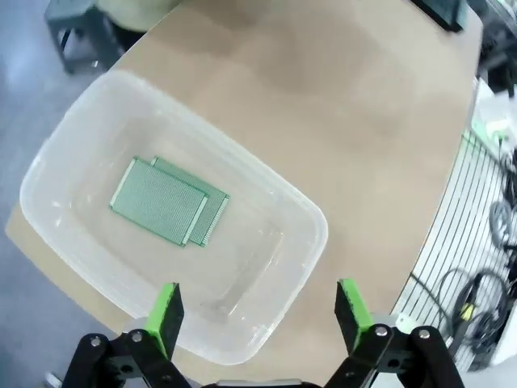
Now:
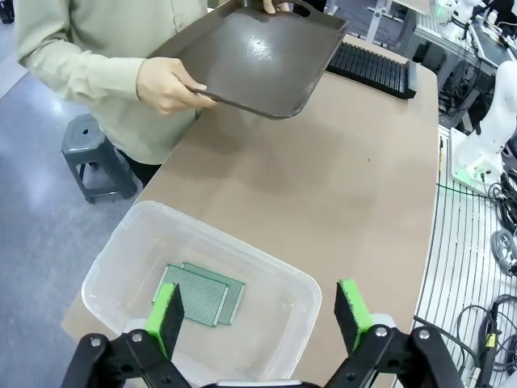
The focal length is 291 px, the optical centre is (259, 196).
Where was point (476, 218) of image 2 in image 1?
[482, 180]
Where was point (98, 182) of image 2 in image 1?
[81, 52]
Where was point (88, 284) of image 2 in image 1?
[29, 186]
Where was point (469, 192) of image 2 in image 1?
[482, 150]
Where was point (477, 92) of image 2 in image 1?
[505, 57]
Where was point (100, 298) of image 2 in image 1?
[46, 199]
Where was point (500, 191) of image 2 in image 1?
[511, 163]
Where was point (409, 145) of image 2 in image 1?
[445, 79]
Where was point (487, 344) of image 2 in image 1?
[463, 315]
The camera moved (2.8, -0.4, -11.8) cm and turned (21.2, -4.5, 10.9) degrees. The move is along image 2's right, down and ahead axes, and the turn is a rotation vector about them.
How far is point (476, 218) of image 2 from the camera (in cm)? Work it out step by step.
Match in image 1: (482, 180)
Lens distortion: too large to triangulate
Estimated depth ≈ 74.7 cm
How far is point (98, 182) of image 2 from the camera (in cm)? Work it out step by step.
Match in image 1: (81, 52)
Lens distortion: too large to triangulate
Estimated depth ≈ 157.3 cm
